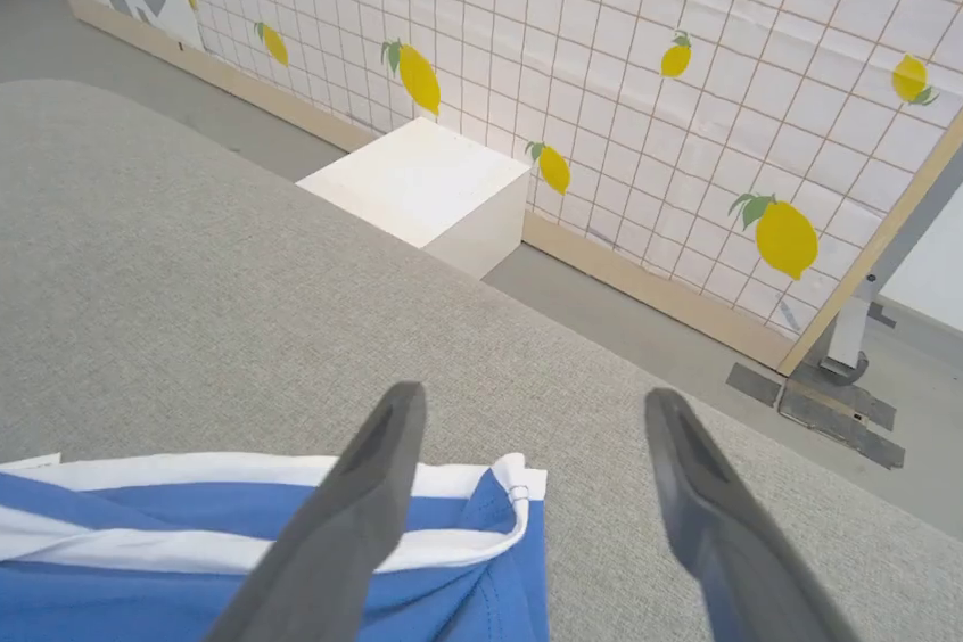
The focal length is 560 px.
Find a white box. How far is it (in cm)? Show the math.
Pixel: (418, 191)
Edge pixels: (360, 148), (520, 232)
Size in the image = sqrt((520 - 360)^2 + (232 - 148)^2) = 181 px
Real size ≈ 27.2 cm
Depth = focal length * real size / size in the image = 560 * 27.2 / 181 = 84.2 cm
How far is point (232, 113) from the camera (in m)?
1.122
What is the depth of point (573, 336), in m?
0.343
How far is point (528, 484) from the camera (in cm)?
26.3
